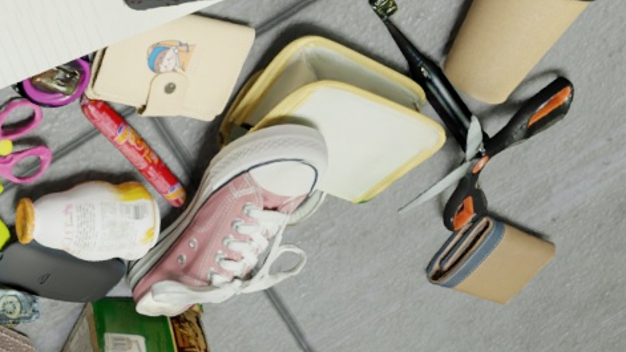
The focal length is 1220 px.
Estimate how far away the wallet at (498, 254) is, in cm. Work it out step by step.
Endpoints: (426, 273), (555, 246)
Real span: about 13.1 cm
Apparent span = sqrt((555 - 426)^2 + (273 - 246)^2) = 132 px
Depth = focal length * real span / apparent span = 1220 * 13.1 / 132 = 121.1 cm
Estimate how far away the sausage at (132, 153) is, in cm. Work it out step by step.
Endpoints: (85, 97), (185, 202)
Real span: about 11.4 cm
Apparent span = sqrt((185 - 85)^2 + (202 - 97)^2) = 145 px
Depth = focal length * real span / apparent span = 1220 * 11.4 / 145 = 95.9 cm
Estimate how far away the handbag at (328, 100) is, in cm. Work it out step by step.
Endpoints: (255, 74), (423, 162)
Real span: about 15.7 cm
Apparent span = sqrt((423 - 255)^2 + (162 - 74)^2) = 190 px
Depth = focal length * real span / apparent span = 1220 * 15.7 / 190 = 100.8 cm
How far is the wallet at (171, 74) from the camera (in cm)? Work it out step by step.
Endpoints: (93, 63), (245, 63)
Real span: about 11.4 cm
Apparent span = 245 - 93 = 152 px
Depth = focal length * real span / apparent span = 1220 * 11.4 / 152 = 91.5 cm
